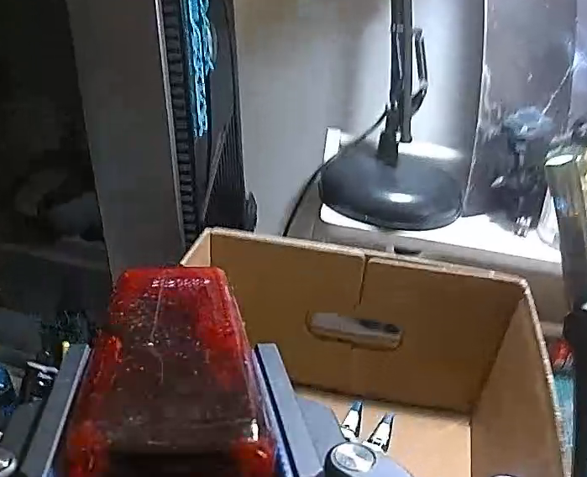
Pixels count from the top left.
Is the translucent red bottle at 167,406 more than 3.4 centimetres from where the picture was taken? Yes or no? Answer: Yes
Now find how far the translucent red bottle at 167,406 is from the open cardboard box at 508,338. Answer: 38.0 centimetres
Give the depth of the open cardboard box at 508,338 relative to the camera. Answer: It's roughly 40.1 centimetres from the lens.
